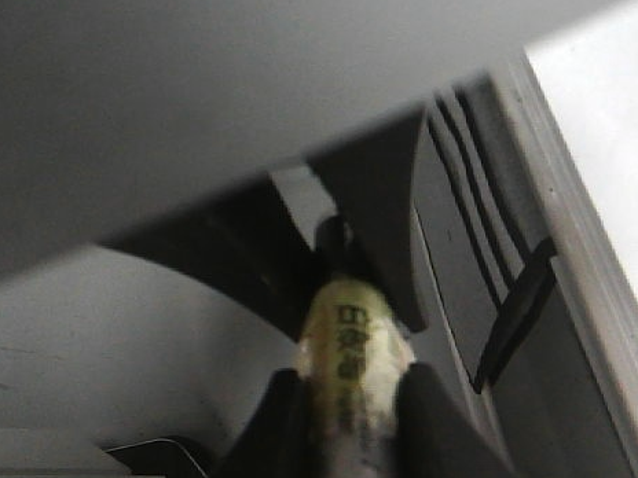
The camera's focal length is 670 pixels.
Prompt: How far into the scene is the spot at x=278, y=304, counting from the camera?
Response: 13.3 centimetres

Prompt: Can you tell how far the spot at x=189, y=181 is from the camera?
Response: 6.3 centimetres

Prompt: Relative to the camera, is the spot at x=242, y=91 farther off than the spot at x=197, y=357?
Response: no

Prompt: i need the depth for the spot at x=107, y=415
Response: 108.7 centimetres

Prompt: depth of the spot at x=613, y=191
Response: 25.8 centimetres

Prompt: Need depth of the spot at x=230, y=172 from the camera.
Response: 6.4 centimetres

